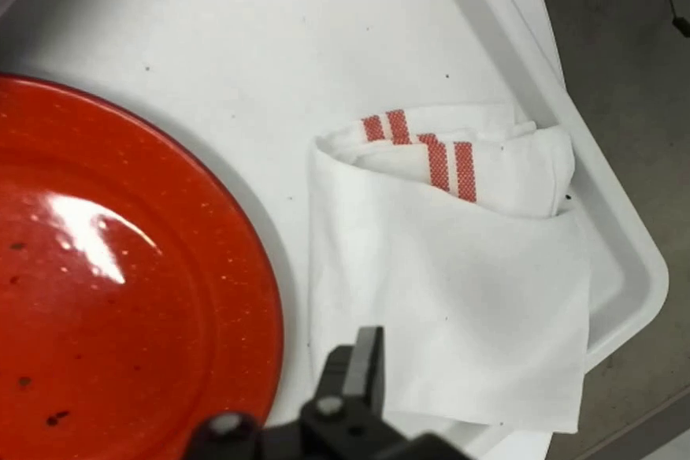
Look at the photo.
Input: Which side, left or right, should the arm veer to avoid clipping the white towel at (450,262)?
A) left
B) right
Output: A
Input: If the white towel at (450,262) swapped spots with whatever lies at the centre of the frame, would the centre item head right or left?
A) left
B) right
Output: B
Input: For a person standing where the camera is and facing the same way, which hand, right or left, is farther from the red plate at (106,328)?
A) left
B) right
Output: B
